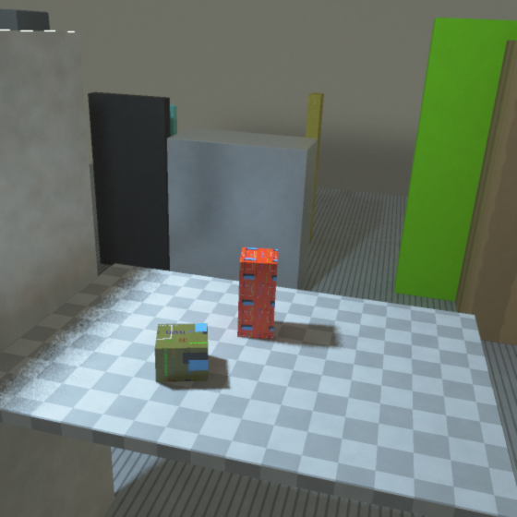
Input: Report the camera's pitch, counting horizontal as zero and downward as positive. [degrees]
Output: 22°.
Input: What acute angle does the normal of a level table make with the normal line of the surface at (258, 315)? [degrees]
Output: 90°.
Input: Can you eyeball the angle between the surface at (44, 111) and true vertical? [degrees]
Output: 0°.
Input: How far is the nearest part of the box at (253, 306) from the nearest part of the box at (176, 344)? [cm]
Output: 9.1 centimetres.
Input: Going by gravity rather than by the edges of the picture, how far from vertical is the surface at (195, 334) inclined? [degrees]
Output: 90°.
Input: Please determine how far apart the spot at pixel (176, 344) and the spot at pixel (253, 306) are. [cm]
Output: 20.4 centimetres.
